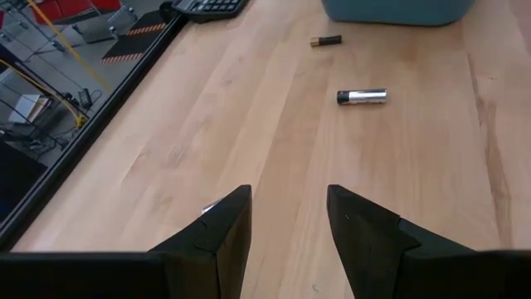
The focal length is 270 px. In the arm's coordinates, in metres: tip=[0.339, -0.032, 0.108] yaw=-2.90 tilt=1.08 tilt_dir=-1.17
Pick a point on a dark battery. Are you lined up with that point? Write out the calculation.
Dark battery: at (326, 41)
Going straight down, the gripper lands at: (329, 278)
Offset right in the picture: about 0.042 m
Offset up in the picture: about 0.292 m
Picture right, in the arm's axes = (cos(yaw), sin(yaw)) = (cos(-2.90), sin(-2.90)) = (-0.971, -0.239)
Picture up, in the arm's axes = (-sin(yaw), cos(yaw)) = (0.239, -0.971)
Move = offset right * picture right + offset up * picture up = 0.042 * (-0.971, -0.239) + 0.292 * (0.239, -0.971) = (0.029, -0.294) m
Target = tip + move = (0.339, -0.032) + (0.029, -0.294) = (0.368, -0.326) m
Distance to move = sqrt(0.029^2 + (-0.294)^2) = 0.295 m
Lined up (within 0.02 m)? 0.295 >= 0.02, so no
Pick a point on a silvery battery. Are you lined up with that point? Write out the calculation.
Silvery battery: at (362, 98)
Going straight down, the gripper lands at: (329, 278)
Offset right in the picture: about 0.060 m
Offset up in the picture: about 0.164 m
Picture right, in the arm's axes = (cos(yaw), sin(yaw)) = (cos(-2.90), sin(-2.90)) = (-0.971, -0.239)
Picture up, in the arm's axes = (-sin(yaw), cos(yaw)) = (0.239, -0.971)
Move = offset right * picture right + offset up * picture up = 0.060 * (-0.971, -0.239) + 0.164 * (0.239, -0.971) = (-0.019, -0.174) m
Target = tip + move = (0.339, -0.032) + (-0.019, -0.174) = (0.320, -0.206) m
Distance to move = sqrt((-0.019)^2 + (-0.174)^2) = 0.175 m
Lined up (within 0.02 m)? 0.175 >= 0.02, so no
